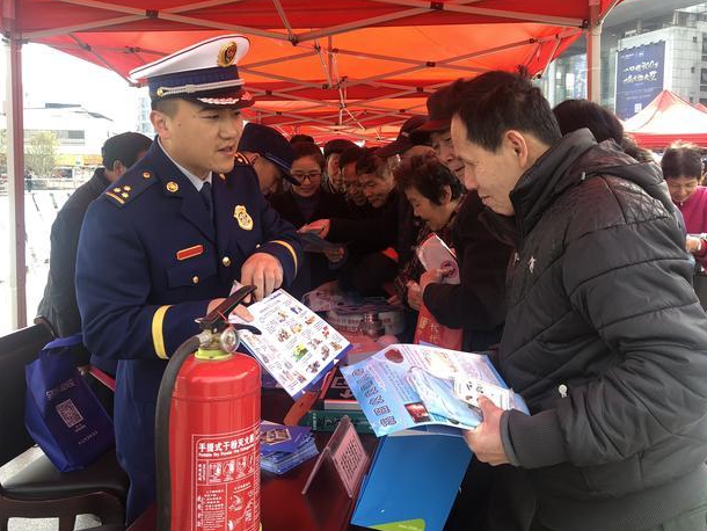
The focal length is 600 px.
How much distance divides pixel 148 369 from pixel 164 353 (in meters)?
0.23

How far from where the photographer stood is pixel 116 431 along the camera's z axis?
5.43 feet

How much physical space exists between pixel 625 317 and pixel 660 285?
8cm

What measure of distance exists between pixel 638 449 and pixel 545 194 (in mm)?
496

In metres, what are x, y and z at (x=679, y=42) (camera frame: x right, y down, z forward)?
(23.01, -15.74, 41.39)

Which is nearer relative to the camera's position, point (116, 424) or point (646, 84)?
point (116, 424)

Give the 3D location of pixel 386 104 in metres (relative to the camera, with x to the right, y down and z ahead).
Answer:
(0.50, -2.43, 8.93)

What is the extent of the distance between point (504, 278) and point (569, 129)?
0.52 m

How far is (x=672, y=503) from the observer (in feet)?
3.78

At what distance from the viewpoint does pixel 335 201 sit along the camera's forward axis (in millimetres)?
3937

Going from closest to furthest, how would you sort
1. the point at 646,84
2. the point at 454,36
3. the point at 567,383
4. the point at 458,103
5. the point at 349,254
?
1. the point at 567,383
2. the point at 458,103
3. the point at 349,254
4. the point at 454,36
5. the point at 646,84

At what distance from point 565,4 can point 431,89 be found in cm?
368

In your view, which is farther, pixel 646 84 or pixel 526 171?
pixel 646 84

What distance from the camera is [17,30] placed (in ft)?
11.9

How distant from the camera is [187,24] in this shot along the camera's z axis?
153 inches

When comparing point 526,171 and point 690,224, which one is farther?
point 690,224

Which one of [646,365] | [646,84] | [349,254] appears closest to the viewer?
[646,365]

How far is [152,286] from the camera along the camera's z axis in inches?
59.5

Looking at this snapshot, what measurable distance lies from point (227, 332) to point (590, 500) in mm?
785

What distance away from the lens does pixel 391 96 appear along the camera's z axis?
741 cm

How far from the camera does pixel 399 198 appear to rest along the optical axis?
3.29 m

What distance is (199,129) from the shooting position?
1.48 m

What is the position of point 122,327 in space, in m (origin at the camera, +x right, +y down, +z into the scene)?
(-0.52, 0.14, 1.36)
